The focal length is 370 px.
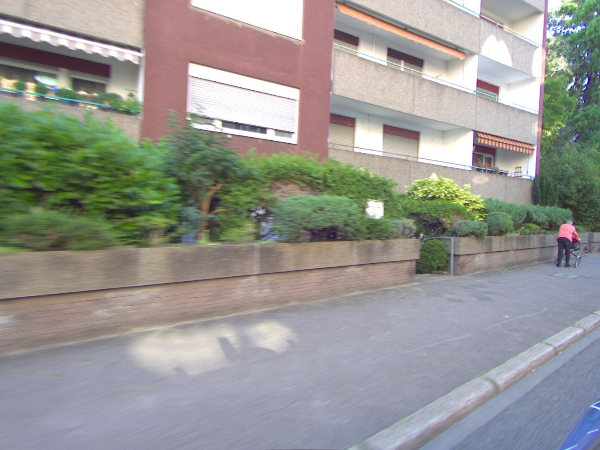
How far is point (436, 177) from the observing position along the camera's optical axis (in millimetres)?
10542

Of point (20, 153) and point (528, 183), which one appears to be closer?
point (20, 153)

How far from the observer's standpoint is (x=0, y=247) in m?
3.50

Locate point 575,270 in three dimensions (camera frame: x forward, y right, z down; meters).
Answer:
(10.43, 7.76, 1.23)

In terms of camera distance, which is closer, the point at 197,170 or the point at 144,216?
the point at 144,216

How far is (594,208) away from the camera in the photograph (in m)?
16.8

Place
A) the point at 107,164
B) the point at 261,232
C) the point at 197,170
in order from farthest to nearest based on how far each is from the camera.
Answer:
1. the point at 261,232
2. the point at 197,170
3. the point at 107,164

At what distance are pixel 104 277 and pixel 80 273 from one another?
0.75 feet

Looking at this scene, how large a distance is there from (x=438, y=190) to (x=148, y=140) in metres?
7.13

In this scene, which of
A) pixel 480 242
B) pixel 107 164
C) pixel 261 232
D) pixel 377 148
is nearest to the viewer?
pixel 107 164

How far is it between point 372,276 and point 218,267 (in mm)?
3179

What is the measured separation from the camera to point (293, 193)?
576 centimetres

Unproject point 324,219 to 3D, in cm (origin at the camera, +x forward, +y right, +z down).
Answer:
(558, 36, -8)

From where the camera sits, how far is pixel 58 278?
371 centimetres

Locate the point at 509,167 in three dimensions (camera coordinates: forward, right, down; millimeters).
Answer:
(15014, 8518, -2245)

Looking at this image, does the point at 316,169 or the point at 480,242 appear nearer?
the point at 316,169

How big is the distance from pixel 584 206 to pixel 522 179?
434 centimetres

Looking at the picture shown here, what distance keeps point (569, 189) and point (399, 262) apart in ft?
43.8

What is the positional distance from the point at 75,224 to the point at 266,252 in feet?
7.70

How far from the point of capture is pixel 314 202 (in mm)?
5540

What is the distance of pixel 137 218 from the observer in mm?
4359

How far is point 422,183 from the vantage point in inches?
414

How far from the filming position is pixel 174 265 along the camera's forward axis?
4455 mm
